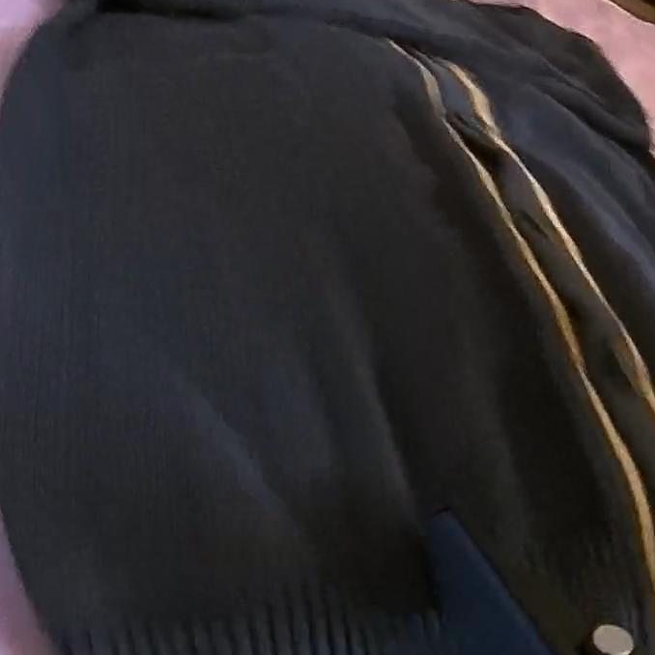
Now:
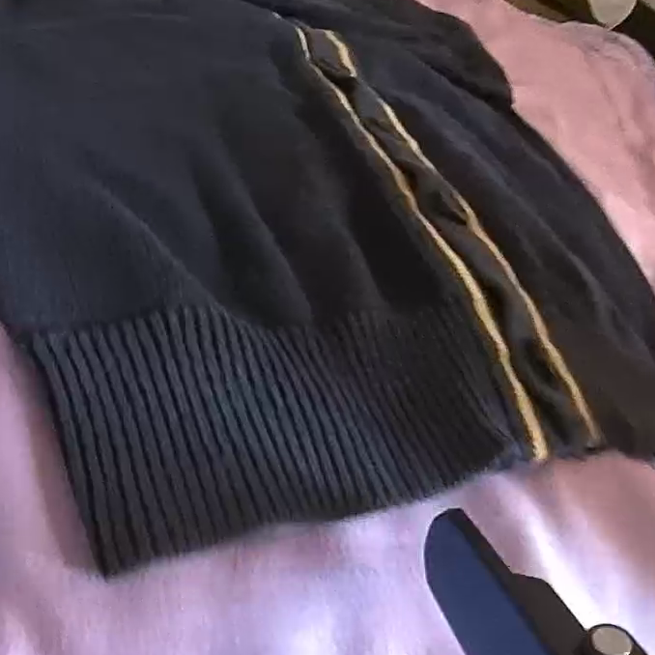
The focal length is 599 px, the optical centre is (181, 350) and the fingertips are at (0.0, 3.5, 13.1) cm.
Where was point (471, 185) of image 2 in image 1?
[635, 307]
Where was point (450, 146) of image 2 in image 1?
[609, 242]
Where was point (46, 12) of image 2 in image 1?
[106, 56]
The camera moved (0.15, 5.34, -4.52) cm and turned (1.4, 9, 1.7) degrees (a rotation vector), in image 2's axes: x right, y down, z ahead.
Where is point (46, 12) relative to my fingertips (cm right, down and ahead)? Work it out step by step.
Same point in image 1: (106, 56)
Lens distortion: too large to triangulate
Depth by eye ~ 22.6 cm
Right of the camera ~ -5.9 cm
Down from the camera ~ -14.7 cm
From the fingertips = (right, down, depth) - fingertips = (-5.9, -14.7, 22.6) - (0.0, 3.5, 13.1) = (-5.9, -18.2, 9.5) cm
Between the fingers? no
